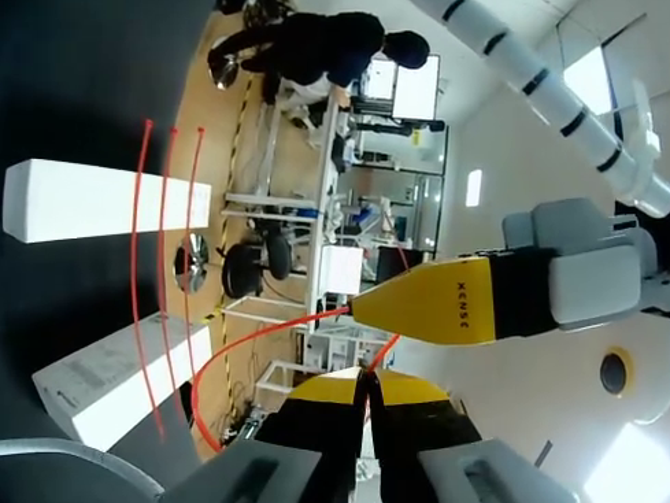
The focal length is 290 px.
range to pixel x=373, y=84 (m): 2.08
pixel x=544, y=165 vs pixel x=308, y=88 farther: pixel x=544, y=165
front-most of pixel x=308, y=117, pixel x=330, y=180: pixel x=330, y=180
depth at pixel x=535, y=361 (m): 1.97
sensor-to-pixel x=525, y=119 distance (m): 2.52
